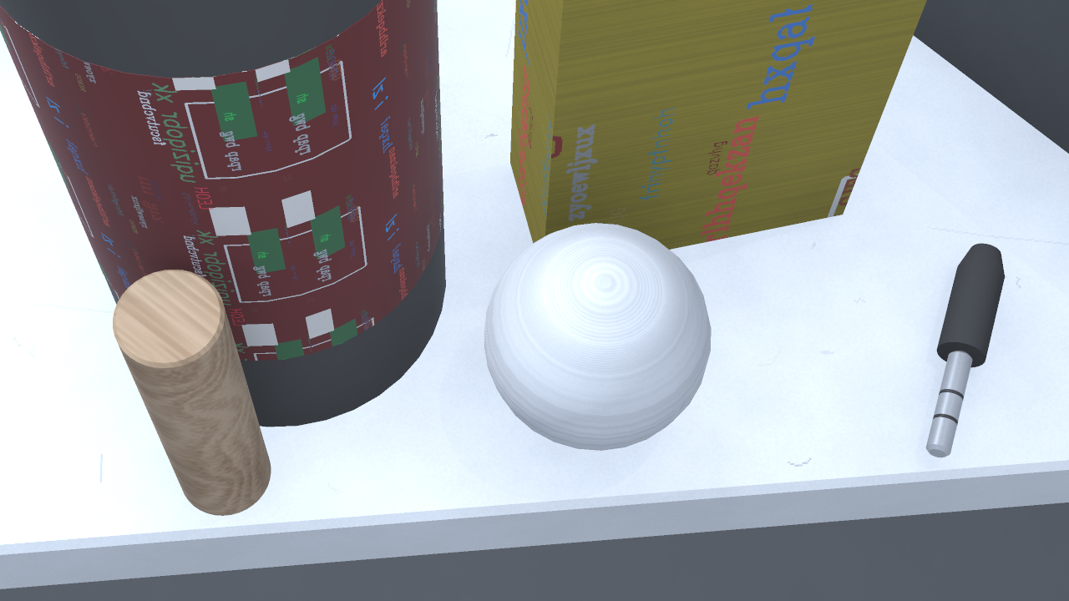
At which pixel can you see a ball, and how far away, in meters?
[597,336], 0.377 meters

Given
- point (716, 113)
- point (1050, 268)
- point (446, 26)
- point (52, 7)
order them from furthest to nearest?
point (446, 26) → point (1050, 268) → point (716, 113) → point (52, 7)

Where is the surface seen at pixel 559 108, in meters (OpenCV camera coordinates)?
(0.006, -0.044, 0.374)

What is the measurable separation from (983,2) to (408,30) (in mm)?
211

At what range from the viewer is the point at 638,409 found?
15.15 inches

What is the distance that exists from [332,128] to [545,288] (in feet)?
0.286

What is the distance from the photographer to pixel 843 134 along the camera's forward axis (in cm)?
41.7

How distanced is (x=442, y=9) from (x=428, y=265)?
4.59 inches

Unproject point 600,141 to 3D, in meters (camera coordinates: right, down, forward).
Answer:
(0.016, -0.038, 0.391)

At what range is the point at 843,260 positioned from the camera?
17.76 inches

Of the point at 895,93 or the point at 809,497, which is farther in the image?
the point at 895,93

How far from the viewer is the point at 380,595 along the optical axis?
1.273 m

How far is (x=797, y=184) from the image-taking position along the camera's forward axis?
435 mm

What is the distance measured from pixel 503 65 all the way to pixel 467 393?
10.7 centimetres

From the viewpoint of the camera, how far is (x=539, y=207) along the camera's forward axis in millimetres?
425

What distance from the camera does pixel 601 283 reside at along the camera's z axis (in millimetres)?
380

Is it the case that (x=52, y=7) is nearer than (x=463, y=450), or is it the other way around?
(x=52, y=7)

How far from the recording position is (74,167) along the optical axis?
1.088 feet
